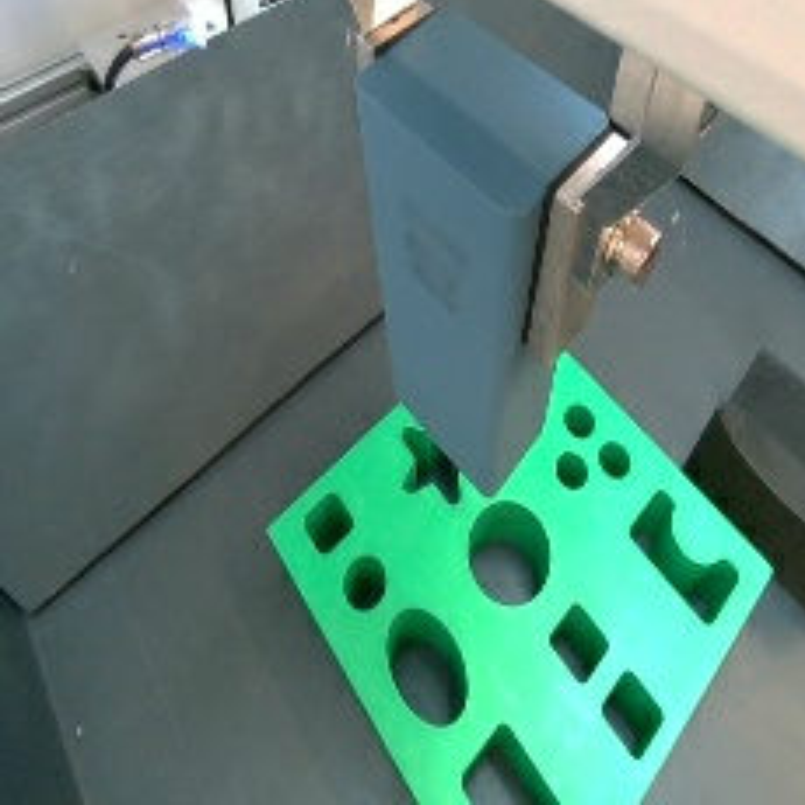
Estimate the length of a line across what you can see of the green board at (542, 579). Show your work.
Actual span ≈ 22.9 cm
Endpoints: (378, 731), (669, 463)
Span in pixels = √((669 − 378)² + (731 − 463)²) = 396 px
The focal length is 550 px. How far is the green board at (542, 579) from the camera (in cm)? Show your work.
Distance from the camera = focal length × actual span / span in pixels = 550 × 22.9 / 396 = 31.8 cm
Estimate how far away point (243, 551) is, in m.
0.40
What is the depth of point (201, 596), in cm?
38.2
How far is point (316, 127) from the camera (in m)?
0.44
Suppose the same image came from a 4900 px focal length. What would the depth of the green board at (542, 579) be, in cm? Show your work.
Distance from the camera = focal length × actual span / span in pixels = 4900 × 22.9 / 396 = 283.4 cm
